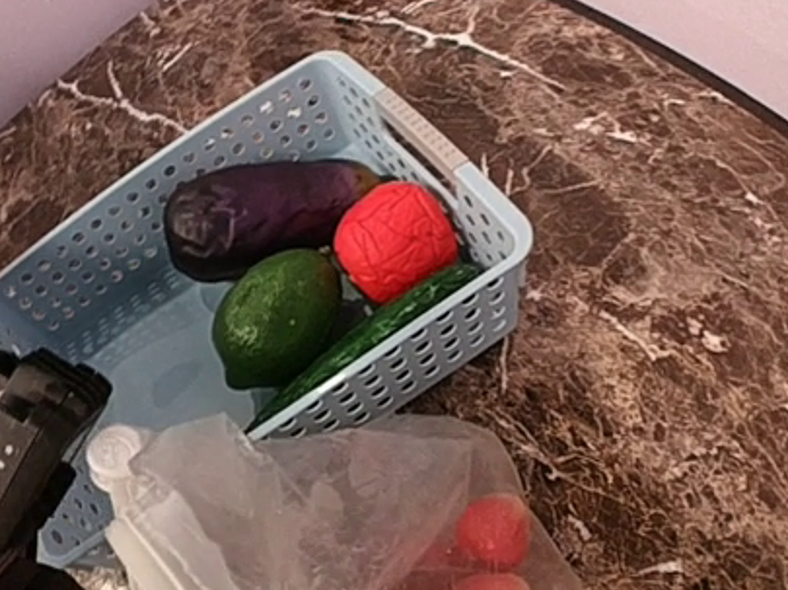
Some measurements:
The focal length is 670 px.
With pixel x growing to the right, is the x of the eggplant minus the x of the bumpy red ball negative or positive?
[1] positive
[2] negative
[2]
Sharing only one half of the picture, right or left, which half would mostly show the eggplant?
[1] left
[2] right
[1]
